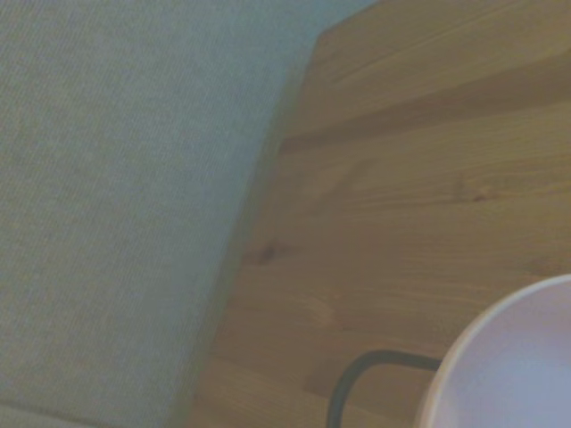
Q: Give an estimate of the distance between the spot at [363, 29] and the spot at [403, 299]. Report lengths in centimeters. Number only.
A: 29.8
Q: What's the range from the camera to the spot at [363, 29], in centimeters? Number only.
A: 53.4
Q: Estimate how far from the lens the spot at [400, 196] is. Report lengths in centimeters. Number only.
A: 39.3
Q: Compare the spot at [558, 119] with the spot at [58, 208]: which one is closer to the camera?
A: spot at [558, 119]
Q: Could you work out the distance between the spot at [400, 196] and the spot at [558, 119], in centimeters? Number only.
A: 11.6
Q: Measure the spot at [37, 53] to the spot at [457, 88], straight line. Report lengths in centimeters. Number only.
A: 39.2
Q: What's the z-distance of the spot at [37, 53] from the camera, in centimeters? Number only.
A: 53.2
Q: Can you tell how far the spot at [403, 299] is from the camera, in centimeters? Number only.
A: 35.1
